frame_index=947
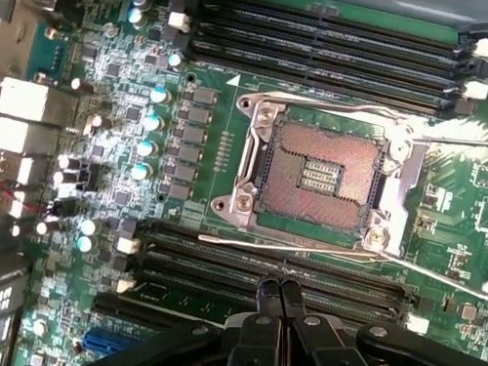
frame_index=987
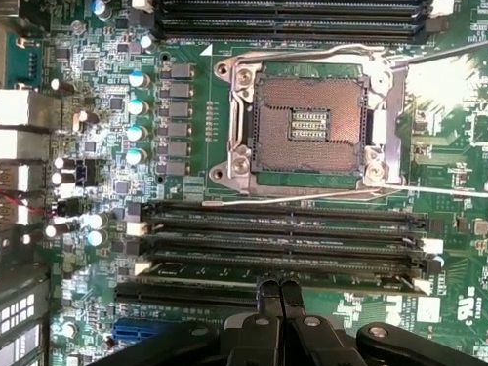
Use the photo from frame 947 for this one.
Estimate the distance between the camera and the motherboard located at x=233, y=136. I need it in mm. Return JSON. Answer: {"estimate_mm": 205}
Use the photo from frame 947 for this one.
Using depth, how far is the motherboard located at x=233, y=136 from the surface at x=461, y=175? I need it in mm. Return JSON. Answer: {"estimate_mm": 119}
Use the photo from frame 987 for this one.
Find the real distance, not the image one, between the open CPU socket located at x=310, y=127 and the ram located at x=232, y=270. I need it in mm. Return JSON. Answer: {"estimate_mm": 86}
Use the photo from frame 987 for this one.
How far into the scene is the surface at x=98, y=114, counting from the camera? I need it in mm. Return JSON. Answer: {"estimate_mm": 215}
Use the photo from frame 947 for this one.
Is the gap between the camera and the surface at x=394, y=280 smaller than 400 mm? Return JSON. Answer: {"estimate": true}
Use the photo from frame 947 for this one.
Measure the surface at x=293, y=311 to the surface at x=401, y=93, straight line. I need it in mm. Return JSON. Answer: {"estimate_mm": 129}
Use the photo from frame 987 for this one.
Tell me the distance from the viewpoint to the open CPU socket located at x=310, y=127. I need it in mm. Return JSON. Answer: {"estimate_mm": 202}
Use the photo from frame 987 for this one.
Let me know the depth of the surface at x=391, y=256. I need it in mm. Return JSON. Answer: {"estimate_mm": 197}
